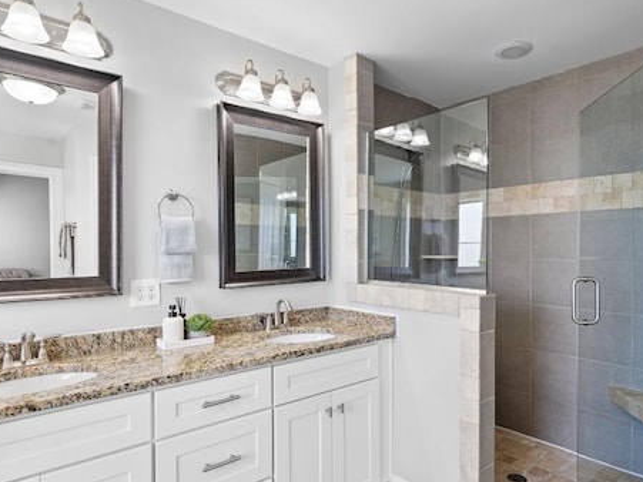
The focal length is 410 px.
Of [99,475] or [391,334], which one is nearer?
[99,475]

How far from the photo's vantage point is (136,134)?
203 centimetres

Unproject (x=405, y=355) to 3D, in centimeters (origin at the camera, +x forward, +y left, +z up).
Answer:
(210, -44, -60)

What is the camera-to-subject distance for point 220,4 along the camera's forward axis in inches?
81.3

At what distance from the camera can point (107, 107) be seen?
6.38 ft

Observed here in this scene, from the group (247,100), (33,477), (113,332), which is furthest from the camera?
(247,100)

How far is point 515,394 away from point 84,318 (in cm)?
263

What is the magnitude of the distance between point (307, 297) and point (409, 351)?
0.76 m

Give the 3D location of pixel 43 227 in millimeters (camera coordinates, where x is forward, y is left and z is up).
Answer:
(1838, 1124, 51)

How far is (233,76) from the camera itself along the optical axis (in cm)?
226

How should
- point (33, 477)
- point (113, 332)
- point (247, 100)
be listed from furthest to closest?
1. point (247, 100)
2. point (113, 332)
3. point (33, 477)

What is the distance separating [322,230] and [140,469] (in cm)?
155

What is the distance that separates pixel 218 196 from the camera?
2.24 metres

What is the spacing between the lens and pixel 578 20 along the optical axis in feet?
6.56

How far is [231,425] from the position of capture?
1.66 metres

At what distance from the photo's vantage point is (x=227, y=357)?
1.72 m

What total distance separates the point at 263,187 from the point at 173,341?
3.07 feet

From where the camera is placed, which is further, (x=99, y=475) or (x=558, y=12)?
(x=558, y=12)

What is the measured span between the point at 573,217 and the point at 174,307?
238 cm

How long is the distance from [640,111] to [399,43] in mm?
1276

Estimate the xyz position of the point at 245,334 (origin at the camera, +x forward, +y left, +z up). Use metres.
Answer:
(2.23, 0.39, -0.50)

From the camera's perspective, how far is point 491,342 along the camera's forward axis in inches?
70.4

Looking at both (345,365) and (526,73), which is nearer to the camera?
(345,365)
